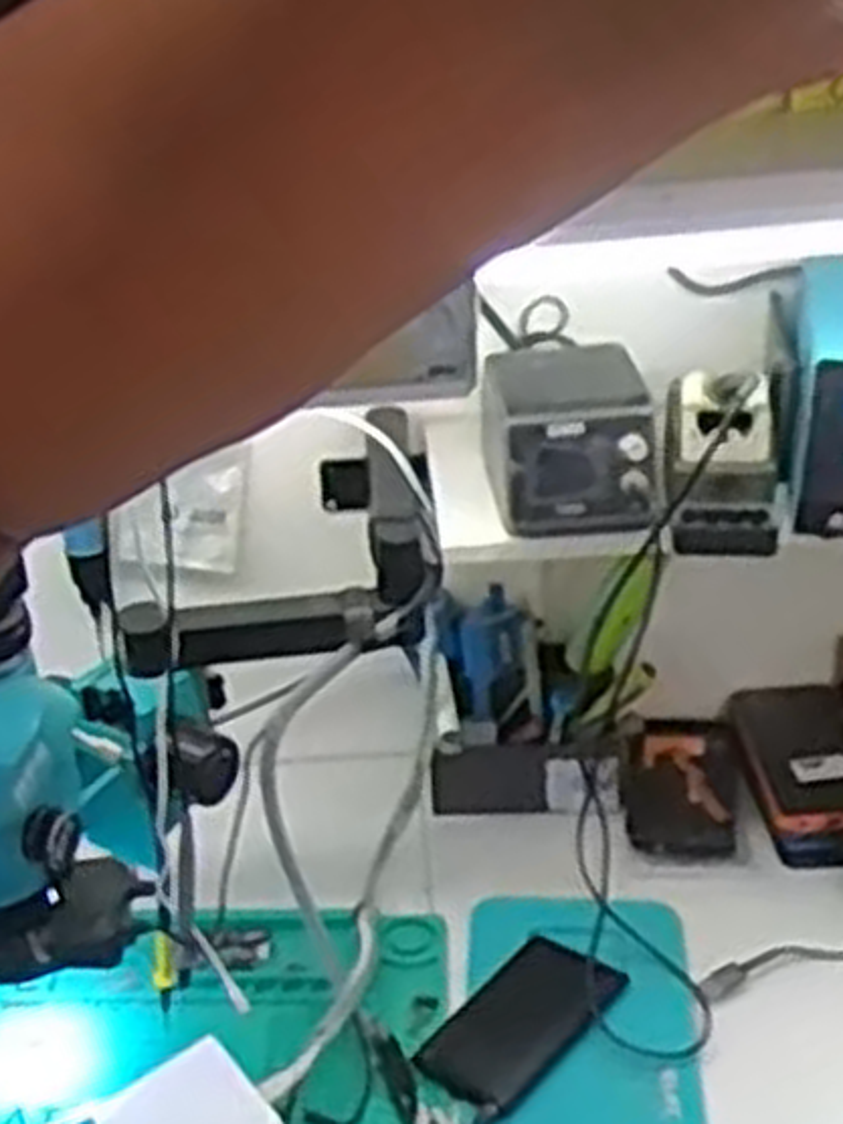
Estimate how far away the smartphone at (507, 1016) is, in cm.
97.6
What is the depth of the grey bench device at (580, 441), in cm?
100.6
